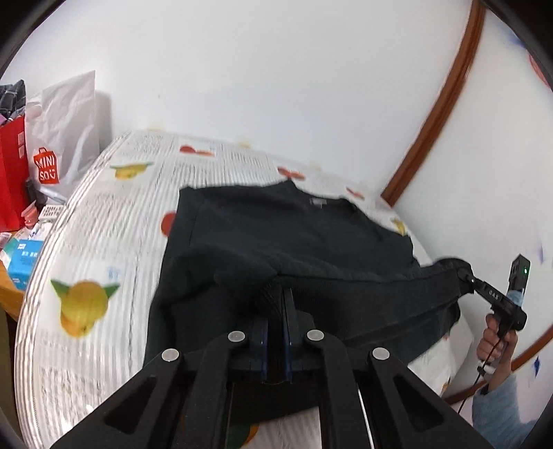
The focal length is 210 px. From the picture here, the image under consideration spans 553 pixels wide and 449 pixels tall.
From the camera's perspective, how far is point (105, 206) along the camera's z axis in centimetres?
21.6

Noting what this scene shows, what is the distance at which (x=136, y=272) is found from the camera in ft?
0.591

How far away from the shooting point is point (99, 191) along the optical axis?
0.226 meters

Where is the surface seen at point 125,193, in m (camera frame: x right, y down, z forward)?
(-0.211, -0.066, 0.248)

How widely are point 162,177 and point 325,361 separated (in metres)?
0.342

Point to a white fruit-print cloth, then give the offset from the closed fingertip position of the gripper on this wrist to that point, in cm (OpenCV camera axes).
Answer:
(104,224), offset (-20.3, -5.3, 6.7)

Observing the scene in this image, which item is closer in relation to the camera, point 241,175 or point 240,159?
point 241,175

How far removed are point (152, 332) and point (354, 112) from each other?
26.54 inches

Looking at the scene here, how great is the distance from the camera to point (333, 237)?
349mm

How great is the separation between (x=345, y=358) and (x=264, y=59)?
0.565 meters

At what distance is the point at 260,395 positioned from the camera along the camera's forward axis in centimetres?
14.1

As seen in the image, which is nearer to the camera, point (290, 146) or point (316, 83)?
point (316, 83)

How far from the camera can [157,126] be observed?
425 mm

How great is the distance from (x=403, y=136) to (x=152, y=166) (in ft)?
2.527

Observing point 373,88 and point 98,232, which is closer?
point 98,232

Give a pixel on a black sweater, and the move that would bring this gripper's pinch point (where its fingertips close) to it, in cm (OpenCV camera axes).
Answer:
[294, 235], offset (3.1, -4.2, 18.1)

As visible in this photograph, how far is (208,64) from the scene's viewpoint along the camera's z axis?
35.2 centimetres

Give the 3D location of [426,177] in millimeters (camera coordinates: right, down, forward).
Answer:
(611, -248, 662)

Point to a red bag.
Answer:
(12, 172)

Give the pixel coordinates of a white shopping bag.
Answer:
(66, 138)

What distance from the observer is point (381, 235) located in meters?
0.432

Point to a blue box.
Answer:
(24, 256)
